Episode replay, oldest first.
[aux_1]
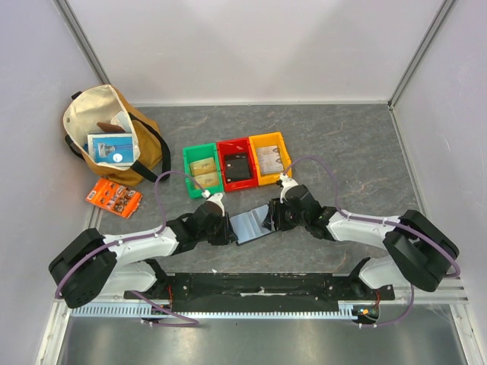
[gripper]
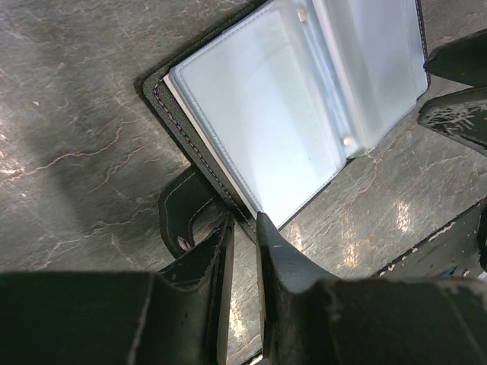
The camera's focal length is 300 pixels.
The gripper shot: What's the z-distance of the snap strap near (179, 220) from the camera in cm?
Approximately 13.4 centimetres.
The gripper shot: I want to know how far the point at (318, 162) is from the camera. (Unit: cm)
16.0 centimetres.
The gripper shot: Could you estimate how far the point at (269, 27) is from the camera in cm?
Around 12.2 centimetres.
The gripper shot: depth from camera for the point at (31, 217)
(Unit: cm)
About 10.8 centimetres.
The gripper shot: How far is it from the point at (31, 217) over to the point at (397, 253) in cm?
I'd say 25.6 centimetres.
